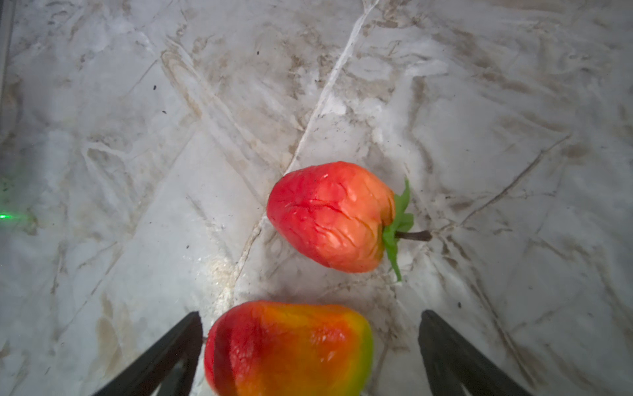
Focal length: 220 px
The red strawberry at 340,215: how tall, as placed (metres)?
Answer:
0.047
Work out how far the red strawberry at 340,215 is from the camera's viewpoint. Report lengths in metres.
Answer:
0.097
